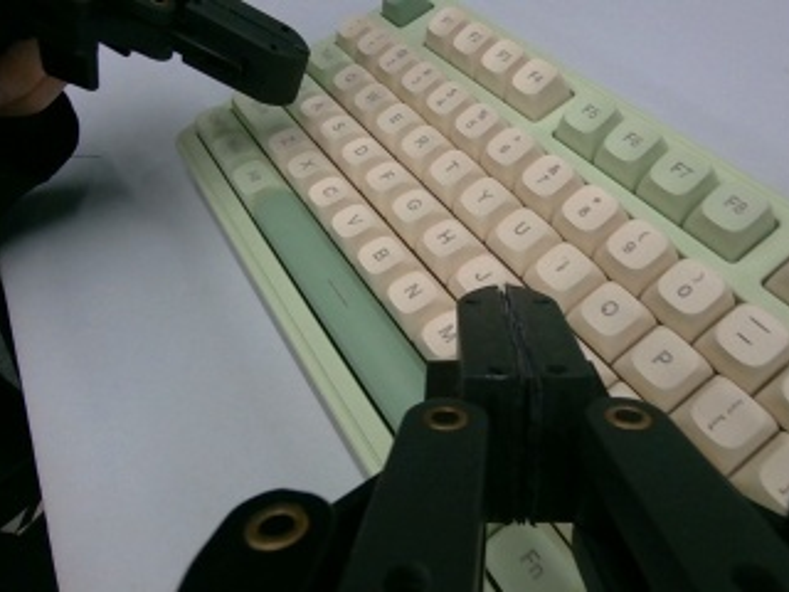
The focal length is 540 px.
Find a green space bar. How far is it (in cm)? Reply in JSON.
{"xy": [380, 356], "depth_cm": 15.4}
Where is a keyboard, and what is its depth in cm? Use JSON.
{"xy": [454, 171], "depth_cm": 18.5}
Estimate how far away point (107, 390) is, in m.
0.197
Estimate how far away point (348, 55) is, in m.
0.244
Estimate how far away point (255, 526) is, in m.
0.054
